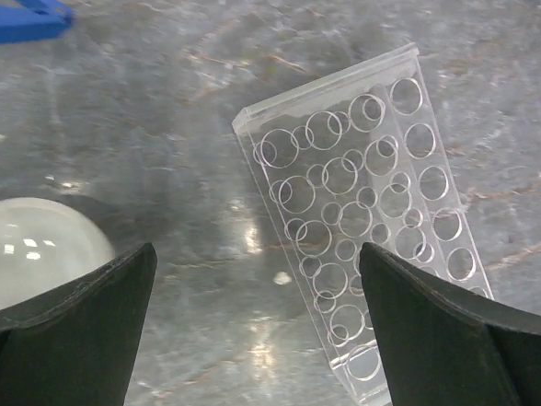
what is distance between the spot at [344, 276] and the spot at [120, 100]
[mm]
132
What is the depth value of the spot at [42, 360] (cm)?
7.2
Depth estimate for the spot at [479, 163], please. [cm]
19.3
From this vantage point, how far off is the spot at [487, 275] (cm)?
19.8
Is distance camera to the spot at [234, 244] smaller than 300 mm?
yes
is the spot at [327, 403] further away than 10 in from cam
no
